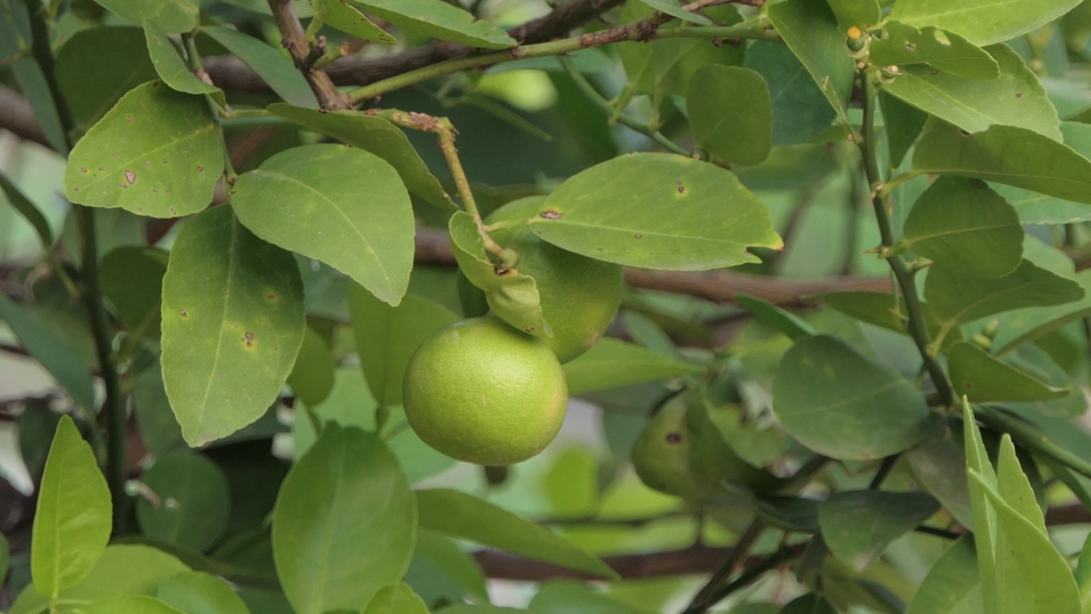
The unripe lime fruit at <484, 392> — how wide is it in reality?
a) 16.6 cm b) 33.0 cm c) 4.2 cm d) 8.3 cm
Answer:
c) 4.2 cm
How long is the small green fruit behind leaves at <562, 282>, as best you can tell?
a) 17.8 cm b) 36.2 cm c) 8.8 cm d) 4.3 cm
Answer:
d) 4.3 cm
Need depth of the unripe lime fruit at <484, 392> from the camera.
a) 42.5 cm b) 87.2 cm
Answer:
a) 42.5 cm
To grasp the shaded leaf at <641, 223>, what opening width is needed?
a) 1.1 cm b) 1.8 cm c) 0.7 cm d) 2.9 cm
Answer:
d) 2.9 cm
So how far away from us is the shaded leaf at <641, 223> in this picture?
a) 86.9 cm b) 42.5 cm c) 20.8 cm
Answer:
b) 42.5 cm
